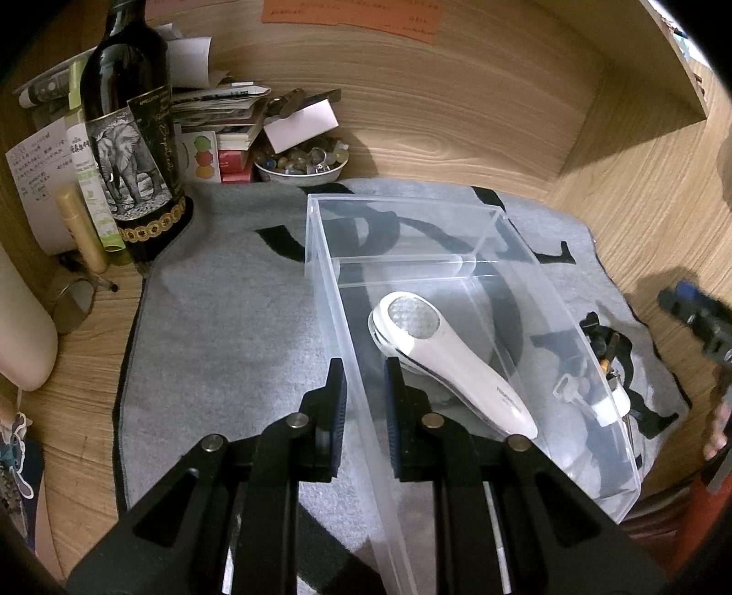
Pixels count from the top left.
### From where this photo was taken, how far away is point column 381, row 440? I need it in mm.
156

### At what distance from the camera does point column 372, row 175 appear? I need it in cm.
38.0

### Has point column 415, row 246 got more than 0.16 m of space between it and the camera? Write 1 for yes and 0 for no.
1

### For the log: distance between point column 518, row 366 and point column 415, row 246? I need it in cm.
13.3

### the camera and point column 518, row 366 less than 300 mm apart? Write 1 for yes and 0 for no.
1

